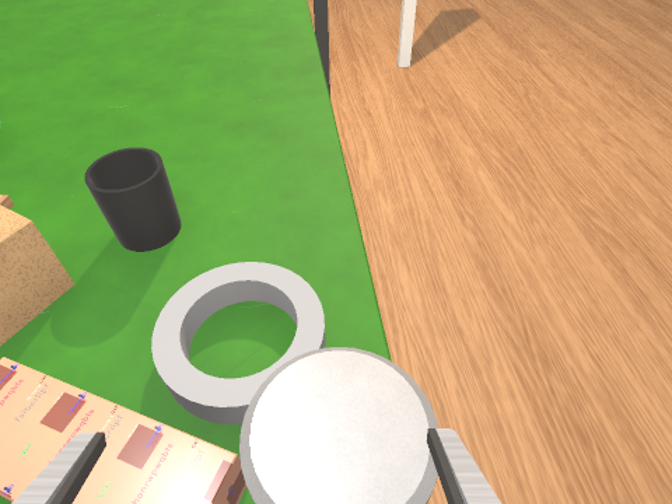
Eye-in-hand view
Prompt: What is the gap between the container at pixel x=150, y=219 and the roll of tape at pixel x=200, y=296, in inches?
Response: 2.8

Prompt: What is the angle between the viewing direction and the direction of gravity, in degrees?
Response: 44

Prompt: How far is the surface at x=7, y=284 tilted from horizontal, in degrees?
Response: 90

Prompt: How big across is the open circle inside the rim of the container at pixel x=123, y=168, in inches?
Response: 2.0

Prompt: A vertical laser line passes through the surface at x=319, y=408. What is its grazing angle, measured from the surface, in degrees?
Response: 90

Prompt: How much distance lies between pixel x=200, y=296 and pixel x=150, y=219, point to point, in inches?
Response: 3.5

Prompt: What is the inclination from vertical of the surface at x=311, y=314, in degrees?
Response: 90

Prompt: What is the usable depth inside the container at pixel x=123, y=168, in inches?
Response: 2.3

